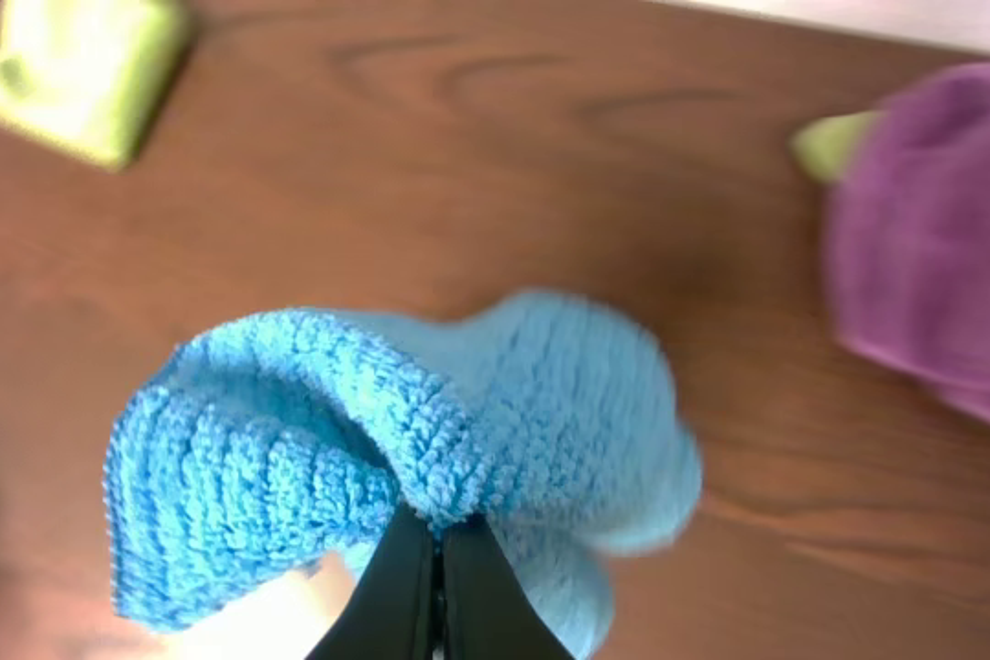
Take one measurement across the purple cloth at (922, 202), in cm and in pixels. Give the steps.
Real span ≈ 16.7 cm
Edges: (922, 83), (922, 378)
Span in the image = 378 - 83 = 295 px
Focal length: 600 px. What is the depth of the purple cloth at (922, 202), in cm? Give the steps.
Distance = focal length · real span / span in the image = 600 · 16.7 / 295 = 34.0 cm
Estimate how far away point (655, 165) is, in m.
0.406
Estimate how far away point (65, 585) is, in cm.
40.7
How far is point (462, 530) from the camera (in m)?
0.082
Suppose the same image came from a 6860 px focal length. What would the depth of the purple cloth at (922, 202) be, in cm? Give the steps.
Distance = focal length · real span / span in the image = 6860 · 16.7 / 295 = 388.3 cm
